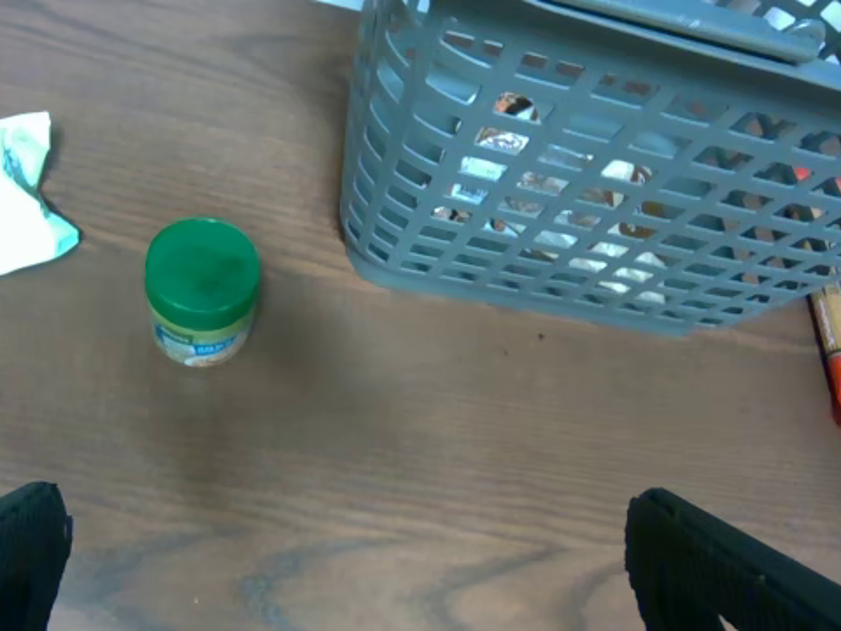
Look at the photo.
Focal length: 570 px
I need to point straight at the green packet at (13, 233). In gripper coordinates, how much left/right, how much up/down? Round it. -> Aligning the claw with the green packet at (13, 233) in the gripper frame takes 22 cm to the left and 4 cm down.
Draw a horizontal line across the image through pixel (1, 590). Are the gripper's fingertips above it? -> Yes.
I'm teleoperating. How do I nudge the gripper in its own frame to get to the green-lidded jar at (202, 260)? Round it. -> Shift 8 cm to the left, 4 cm down and 24 cm forward.
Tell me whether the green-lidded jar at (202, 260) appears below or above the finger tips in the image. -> The green-lidded jar at (202, 260) appears above the finger tips in the image.
